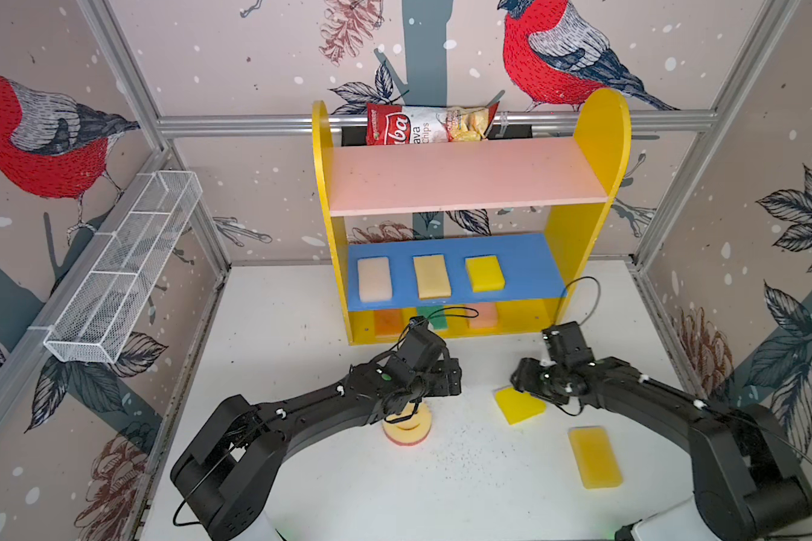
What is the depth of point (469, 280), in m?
0.986
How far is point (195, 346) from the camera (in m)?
1.114
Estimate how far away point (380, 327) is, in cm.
107.3
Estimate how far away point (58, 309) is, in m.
0.666
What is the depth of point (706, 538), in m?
0.514
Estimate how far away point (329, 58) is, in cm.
87.7
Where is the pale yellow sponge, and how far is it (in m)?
(433, 280), 0.980 m
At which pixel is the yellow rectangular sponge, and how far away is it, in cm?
(596, 459), 87.1 cm
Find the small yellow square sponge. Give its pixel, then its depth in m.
(485, 272), 0.995 m
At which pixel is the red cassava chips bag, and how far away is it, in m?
(386, 123), 0.879 m
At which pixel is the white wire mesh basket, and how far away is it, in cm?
(103, 314), 72.5 cm
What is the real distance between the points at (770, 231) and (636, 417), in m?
0.508
